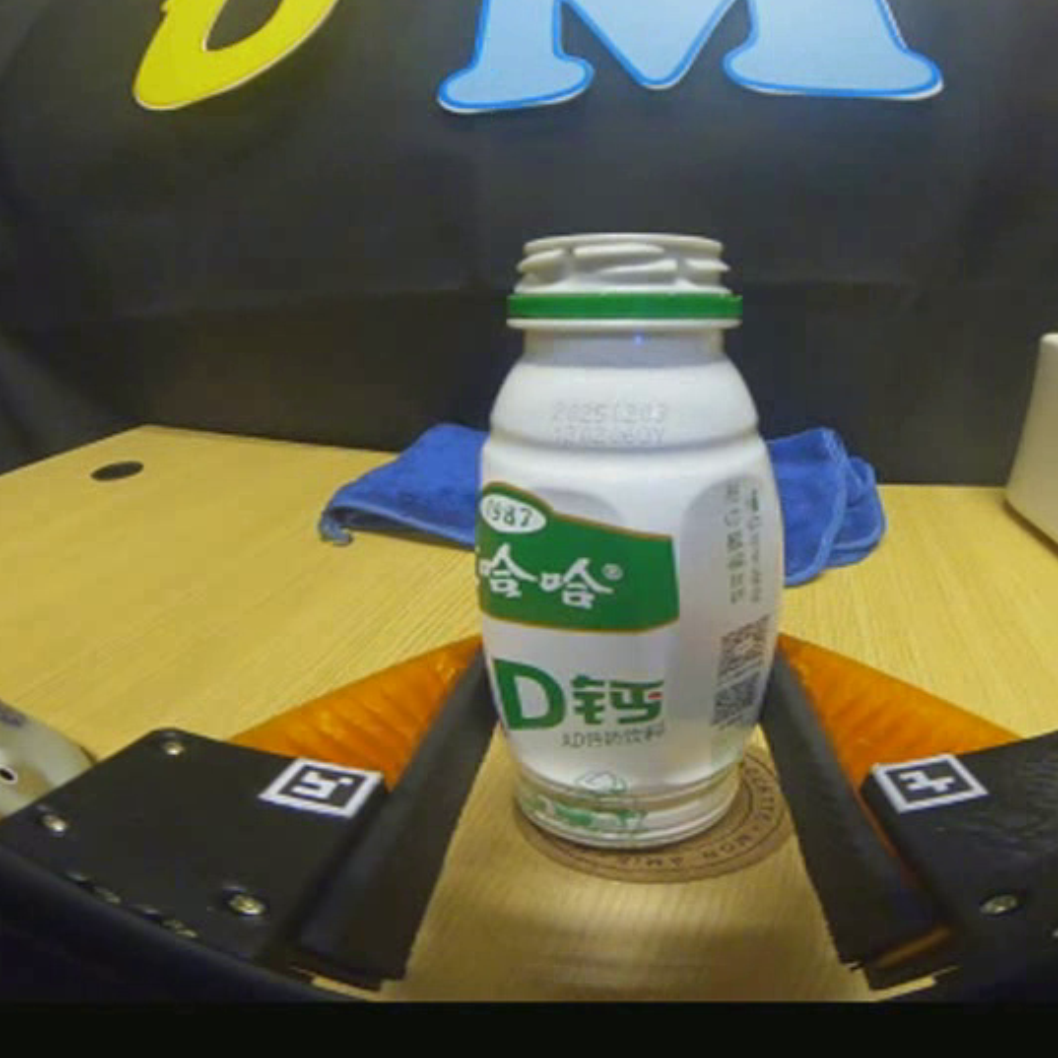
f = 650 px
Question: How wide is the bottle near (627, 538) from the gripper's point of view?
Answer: 5.6cm.

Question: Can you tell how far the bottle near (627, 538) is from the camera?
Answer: 10.1cm.

